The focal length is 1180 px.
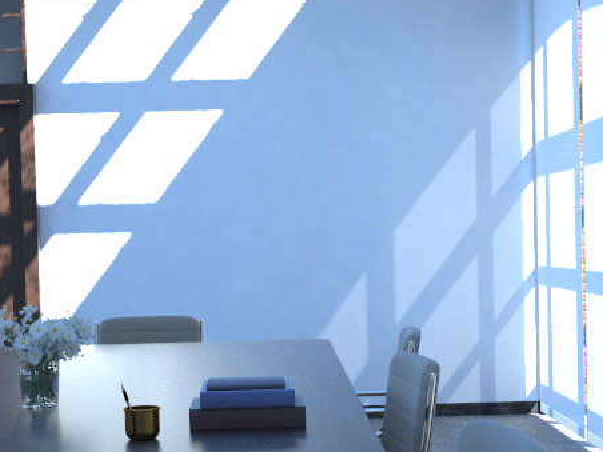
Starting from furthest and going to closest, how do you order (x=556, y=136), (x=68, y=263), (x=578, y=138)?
(x=68, y=263)
(x=556, y=136)
(x=578, y=138)

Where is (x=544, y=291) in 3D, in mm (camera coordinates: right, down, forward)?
(1681, 453, 8160)

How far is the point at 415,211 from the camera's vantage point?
8.45 m

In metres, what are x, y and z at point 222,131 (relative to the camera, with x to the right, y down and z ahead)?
(-0.56, -0.67, 8.44)

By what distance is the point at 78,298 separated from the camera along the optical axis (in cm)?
840

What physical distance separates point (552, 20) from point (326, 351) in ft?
12.1

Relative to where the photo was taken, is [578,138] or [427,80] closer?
[578,138]

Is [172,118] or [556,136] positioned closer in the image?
[556,136]

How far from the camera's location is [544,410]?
8.21 m

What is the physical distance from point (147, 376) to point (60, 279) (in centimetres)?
432

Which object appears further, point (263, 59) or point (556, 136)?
point (263, 59)

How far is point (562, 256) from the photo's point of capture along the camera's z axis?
25.1 ft

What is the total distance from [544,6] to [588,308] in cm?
222

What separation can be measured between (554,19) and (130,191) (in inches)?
123

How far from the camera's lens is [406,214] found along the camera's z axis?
333 inches

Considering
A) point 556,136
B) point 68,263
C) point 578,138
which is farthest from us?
point 68,263

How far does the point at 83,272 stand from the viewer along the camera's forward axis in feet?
27.6

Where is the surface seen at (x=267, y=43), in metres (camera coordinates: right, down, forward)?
(-0.24, -1.29, 8.45)

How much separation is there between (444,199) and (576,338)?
63.5 inches

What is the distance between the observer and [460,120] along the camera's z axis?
8.47m

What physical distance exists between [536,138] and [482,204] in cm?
60

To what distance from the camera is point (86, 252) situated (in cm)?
841

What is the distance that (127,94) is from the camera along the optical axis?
843 centimetres
